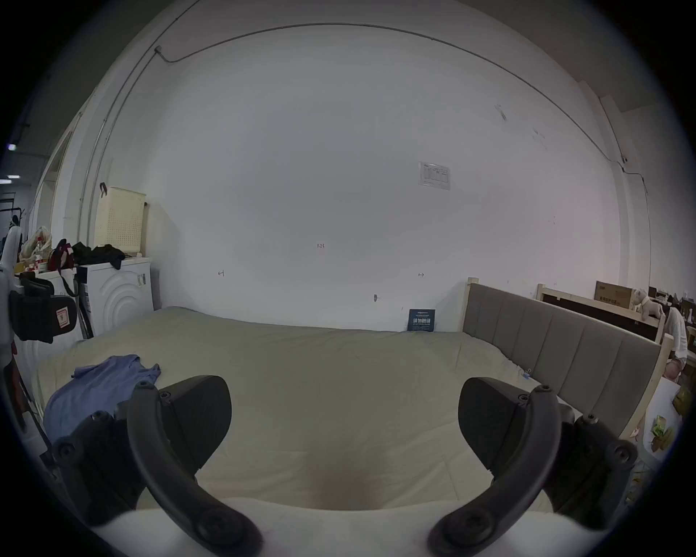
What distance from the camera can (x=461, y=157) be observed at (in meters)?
1.102

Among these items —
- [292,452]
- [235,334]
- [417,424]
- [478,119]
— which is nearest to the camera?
[292,452]

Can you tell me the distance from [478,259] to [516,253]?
1.287 ft

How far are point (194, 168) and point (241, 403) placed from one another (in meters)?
1.496

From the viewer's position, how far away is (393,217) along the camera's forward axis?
1.143 meters

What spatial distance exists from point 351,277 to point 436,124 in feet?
3.968

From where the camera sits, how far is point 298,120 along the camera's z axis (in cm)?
104.1

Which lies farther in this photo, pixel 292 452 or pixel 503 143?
pixel 503 143

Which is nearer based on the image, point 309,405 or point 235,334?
point 309,405

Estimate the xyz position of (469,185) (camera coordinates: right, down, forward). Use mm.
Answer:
(804, -621, 1128)

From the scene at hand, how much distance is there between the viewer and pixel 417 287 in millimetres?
1195

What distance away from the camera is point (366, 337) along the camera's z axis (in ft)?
3.348

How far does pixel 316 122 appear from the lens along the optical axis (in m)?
1.048

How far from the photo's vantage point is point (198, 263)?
1132 mm

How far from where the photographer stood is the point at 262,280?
115.9 cm

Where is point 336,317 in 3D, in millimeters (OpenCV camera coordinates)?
(-67, 229, 1196)

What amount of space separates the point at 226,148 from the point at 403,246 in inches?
52.58

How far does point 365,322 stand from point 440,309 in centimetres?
48.4

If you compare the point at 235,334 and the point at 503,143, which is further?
the point at 503,143

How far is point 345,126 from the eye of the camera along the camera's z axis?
41.70 inches

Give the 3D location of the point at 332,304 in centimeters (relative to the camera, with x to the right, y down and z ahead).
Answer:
(-9.3, 14.8, 118.7)

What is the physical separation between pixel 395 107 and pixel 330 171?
0.667 metres

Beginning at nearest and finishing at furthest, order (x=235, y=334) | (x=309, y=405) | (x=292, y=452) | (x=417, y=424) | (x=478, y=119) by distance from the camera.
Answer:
(x=292, y=452), (x=417, y=424), (x=309, y=405), (x=235, y=334), (x=478, y=119)
